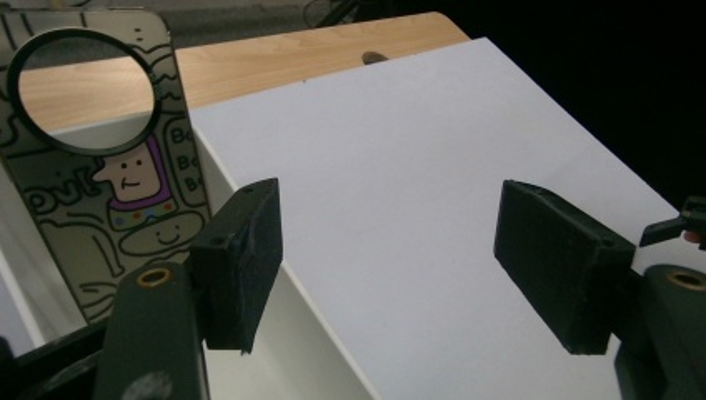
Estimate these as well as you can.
(1) Camera-to-surface at column 94, row 37 range?
Options: 155 millimetres | 233 millimetres
Solution: 155 millimetres
(2) Tell me which of the surface at column 696, row 142 and the surface at column 308, row 312 sits nearer to the lens.
Options: the surface at column 308, row 312 | the surface at column 696, row 142
Solution: the surface at column 308, row 312
(3) Can you measure the surface at column 385, row 217 to the surface at column 308, row 312?
Options: 884 millimetres | 306 millimetres | 521 millimetres | 180 millimetres
Solution: 180 millimetres
(4) Now find how far the surface at column 195, row 109 is from the surface at column 403, row 22.
Options: 813 millimetres | 412 millimetres
Solution: 412 millimetres
(5) Does the surface at column 385, row 217 appear deeper in the image than the surface at column 403, row 22?
Options: No | Yes
Solution: No
(6) Is the surface at column 367, row 337 nearer to the camera than the surface at column 195, row 109, or the other way round?
Options: the surface at column 195, row 109 | the surface at column 367, row 337
Solution: the surface at column 367, row 337
(7) Estimate the true distance between the surface at column 367, row 337 and the surface at column 696, row 142.
Options: 1005 millimetres | 699 millimetres
Solution: 1005 millimetres
